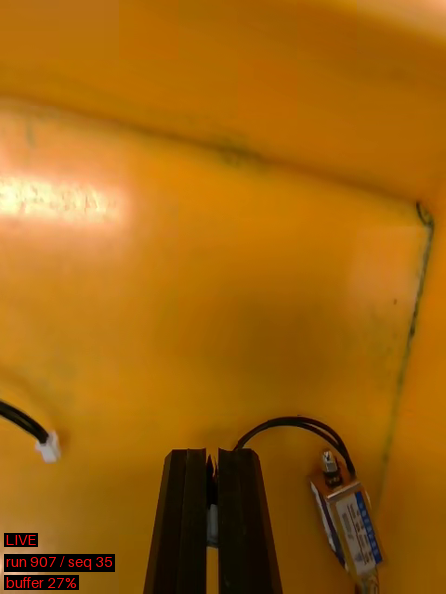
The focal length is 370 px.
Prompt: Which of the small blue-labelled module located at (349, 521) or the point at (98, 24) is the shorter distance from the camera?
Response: The point at (98, 24) is closest.

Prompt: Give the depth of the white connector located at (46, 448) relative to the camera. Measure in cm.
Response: It's about 10.9 cm away.

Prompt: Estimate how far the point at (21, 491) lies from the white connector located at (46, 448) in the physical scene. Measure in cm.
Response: roughly 2.0 cm

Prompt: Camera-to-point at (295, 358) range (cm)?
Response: About 12.9 cm from the camera.

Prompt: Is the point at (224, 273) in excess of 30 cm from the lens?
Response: No

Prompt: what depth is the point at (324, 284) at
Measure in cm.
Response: Maybe 13.0 cm.

